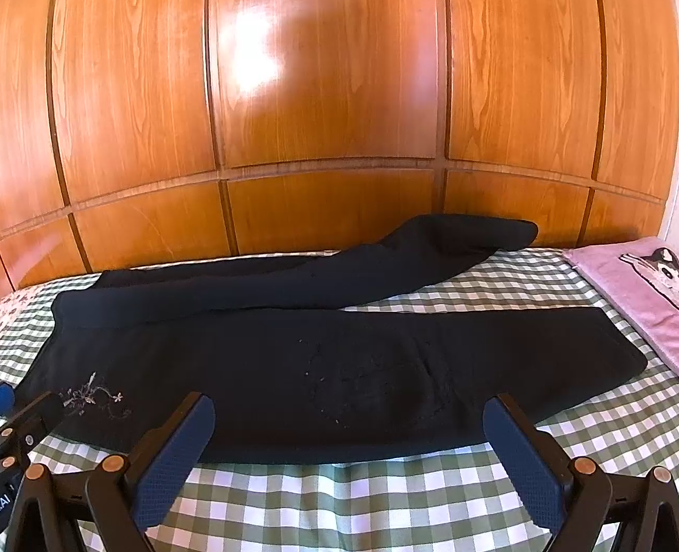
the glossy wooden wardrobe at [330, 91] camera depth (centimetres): 46.6
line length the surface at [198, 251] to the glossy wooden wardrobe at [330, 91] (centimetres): 38.5
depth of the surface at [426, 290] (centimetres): 42.7
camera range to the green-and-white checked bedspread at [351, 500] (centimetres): 20.6
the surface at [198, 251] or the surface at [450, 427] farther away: surface at [198, 251]
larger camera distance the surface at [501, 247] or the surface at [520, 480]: surface at [501, 247]
